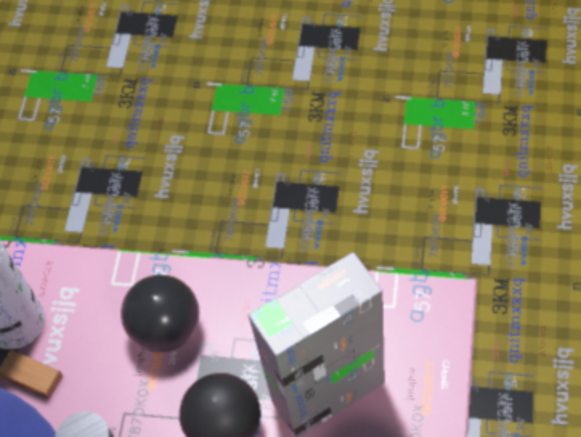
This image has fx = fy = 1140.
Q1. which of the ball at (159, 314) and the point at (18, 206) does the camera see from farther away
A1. the point at (18, 206)

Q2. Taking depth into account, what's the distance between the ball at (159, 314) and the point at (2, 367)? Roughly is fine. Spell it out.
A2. fifteen centimetres

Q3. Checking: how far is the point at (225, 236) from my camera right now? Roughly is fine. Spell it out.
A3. one hundred eighty-two centimetres

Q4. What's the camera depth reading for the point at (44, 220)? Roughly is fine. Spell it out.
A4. one hundred eighty-six centimetres

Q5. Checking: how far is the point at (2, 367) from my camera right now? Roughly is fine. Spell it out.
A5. ninety-eight centimetres

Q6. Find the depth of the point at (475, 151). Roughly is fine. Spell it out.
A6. one hundred eighty-six centimetres

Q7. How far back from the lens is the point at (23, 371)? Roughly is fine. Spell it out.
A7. ninety-eight centimetres

